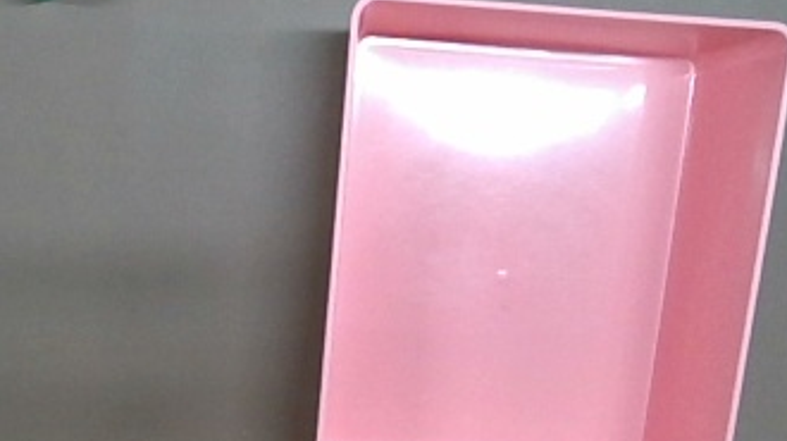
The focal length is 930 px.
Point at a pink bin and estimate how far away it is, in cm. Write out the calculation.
Position in the image: (742, 284)
Opposite edges: (329, 271), (752, 306)
Apparent size = √((752 − 329)² + (306 − 271)²) = 424 px
Actual size ≈ 25.4 cm
Distance = focal length × actual size ÷ apparent size = 930 × 25.4 ÷ 424 = 55.7 cm
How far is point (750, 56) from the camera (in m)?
0.522
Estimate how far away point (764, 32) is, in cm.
49.4
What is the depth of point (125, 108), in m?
0.598
